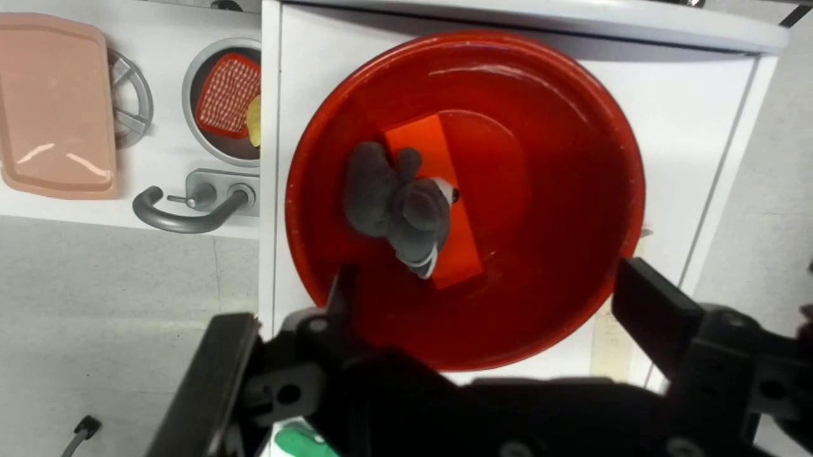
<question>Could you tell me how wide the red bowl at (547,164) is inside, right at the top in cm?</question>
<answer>14.4</answer>
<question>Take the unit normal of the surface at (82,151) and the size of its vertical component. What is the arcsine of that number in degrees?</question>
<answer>89</answer>
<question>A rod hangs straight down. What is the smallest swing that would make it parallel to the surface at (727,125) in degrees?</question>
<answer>90</answer>
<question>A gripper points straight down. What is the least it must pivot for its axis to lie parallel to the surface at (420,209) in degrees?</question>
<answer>51</answer>
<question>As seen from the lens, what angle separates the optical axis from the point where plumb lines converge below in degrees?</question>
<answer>18</answer>
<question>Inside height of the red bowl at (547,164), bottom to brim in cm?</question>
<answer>5.3</answer>
